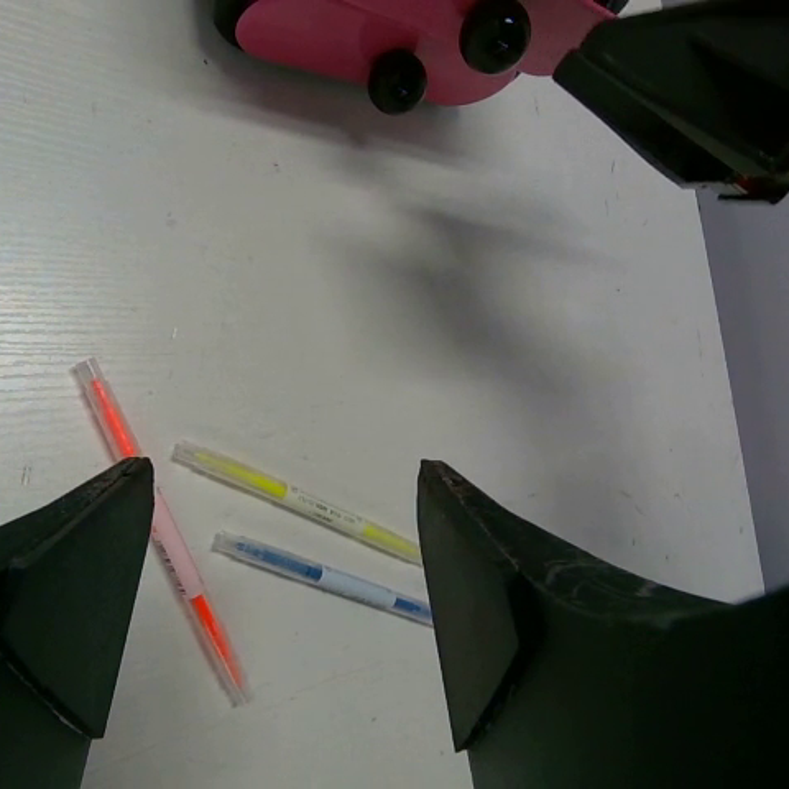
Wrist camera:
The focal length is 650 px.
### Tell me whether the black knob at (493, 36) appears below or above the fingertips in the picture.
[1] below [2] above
2

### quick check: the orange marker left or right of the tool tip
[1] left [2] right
1

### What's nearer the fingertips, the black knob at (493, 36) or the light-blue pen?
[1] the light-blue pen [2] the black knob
1

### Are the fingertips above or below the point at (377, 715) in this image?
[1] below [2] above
2

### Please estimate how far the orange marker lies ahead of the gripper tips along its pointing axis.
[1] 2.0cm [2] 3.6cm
2

